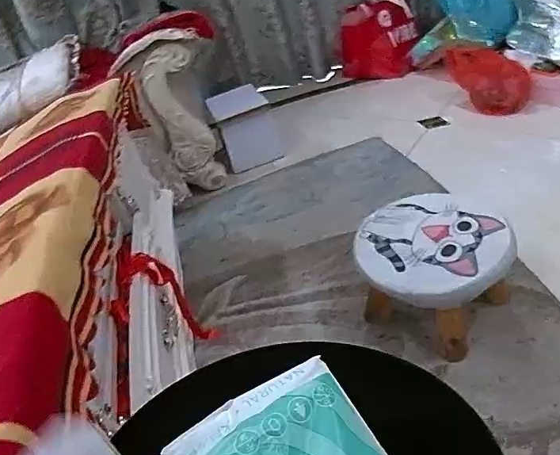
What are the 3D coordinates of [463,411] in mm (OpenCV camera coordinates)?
(75, 71, 178)

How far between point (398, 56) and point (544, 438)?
1.718 metres

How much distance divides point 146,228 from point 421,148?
0.860 meters

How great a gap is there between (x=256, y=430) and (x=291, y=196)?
1221 mm

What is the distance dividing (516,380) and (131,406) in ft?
1.910

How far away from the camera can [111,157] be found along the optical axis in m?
0.687

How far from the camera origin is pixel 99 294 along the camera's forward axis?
17.55 inches

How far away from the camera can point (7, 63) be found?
1.651 m

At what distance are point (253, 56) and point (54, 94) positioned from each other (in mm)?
921

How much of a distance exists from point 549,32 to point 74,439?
1883mm

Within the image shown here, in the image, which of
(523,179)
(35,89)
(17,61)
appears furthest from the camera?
(17,61)

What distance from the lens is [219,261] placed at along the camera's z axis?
3.791 ft

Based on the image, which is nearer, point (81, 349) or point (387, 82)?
point (81, 349)

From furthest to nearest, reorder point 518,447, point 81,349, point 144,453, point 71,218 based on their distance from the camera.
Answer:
point 518,447 > point 71,218 > point 81,349 > point 144,453

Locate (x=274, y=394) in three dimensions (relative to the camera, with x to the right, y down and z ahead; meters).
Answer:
(-0.001, 0.039, 0.110)

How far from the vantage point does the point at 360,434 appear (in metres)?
0.105

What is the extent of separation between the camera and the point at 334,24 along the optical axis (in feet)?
6.789

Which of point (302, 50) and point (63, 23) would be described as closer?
point (63, 23)

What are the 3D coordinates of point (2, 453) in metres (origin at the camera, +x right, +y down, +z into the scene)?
(-0.156, 0.111, 0.217)

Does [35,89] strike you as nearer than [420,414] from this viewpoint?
No

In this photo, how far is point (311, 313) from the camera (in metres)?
0.930

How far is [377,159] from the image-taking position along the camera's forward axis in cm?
138.2

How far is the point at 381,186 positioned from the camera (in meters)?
1.252
